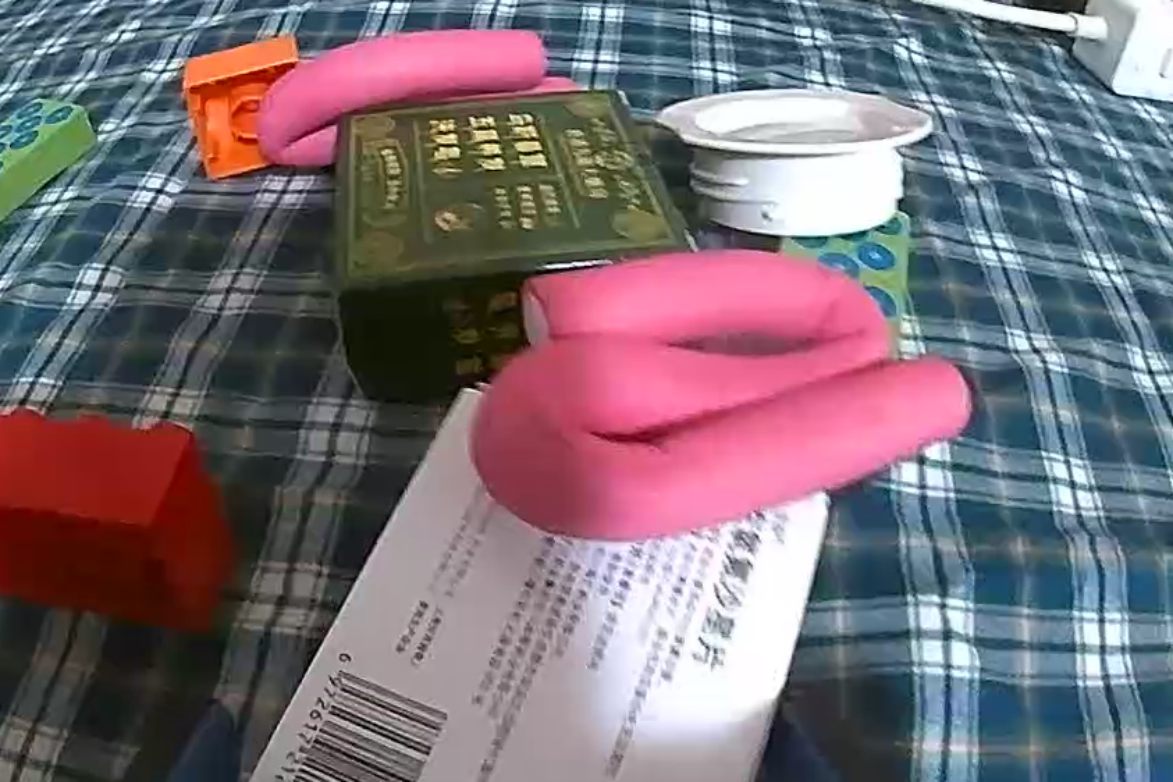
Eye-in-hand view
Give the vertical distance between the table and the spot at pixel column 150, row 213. 0.0 cm.
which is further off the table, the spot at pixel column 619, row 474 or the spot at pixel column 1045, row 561 The spot at pixel column 619, row 474.
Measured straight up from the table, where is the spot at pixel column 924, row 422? 3.0 cm.
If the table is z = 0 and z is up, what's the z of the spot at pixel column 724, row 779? 1.8 cm.
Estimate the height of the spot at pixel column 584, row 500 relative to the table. 3.5 cm.
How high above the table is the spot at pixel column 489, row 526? 2.1 cm.
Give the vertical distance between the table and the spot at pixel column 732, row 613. 2.0 cm.
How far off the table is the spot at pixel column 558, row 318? 3.9 cm.
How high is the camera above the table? 12.8 cm.
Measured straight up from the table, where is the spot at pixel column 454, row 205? 3.0 cm.
